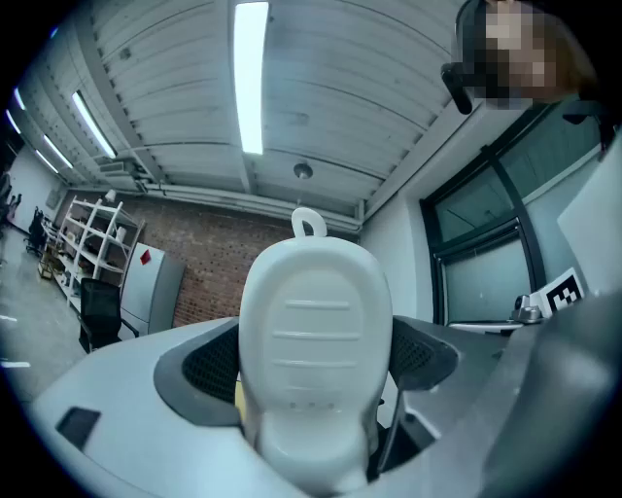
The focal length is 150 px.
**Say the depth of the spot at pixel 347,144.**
Maybe 51.5 inches.

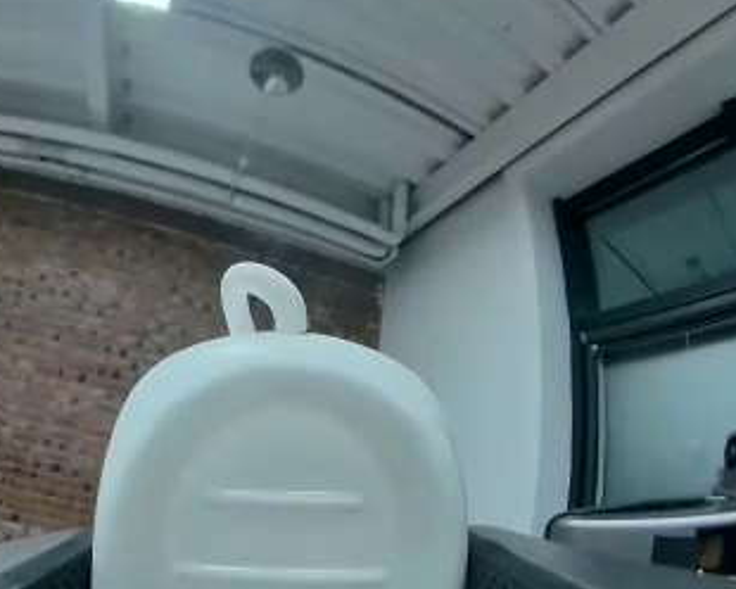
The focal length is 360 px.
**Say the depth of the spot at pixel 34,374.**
Maybe 45.2 inches.

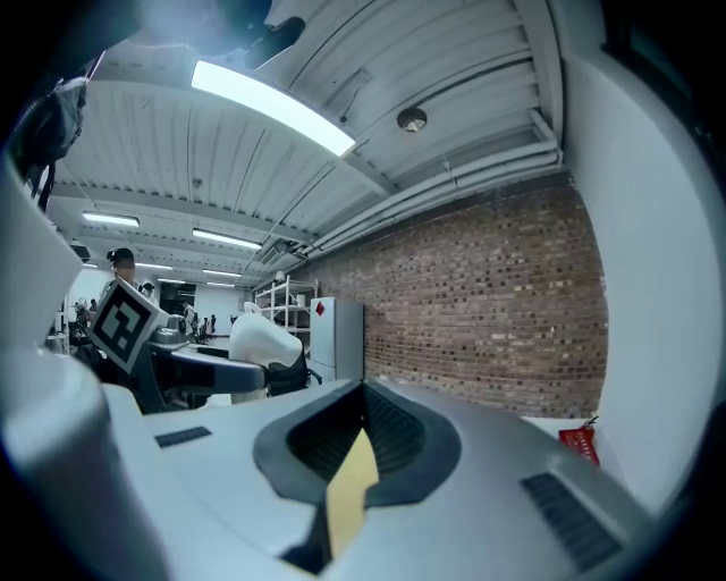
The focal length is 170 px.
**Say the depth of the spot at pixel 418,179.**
Maybe 68.1 inches.

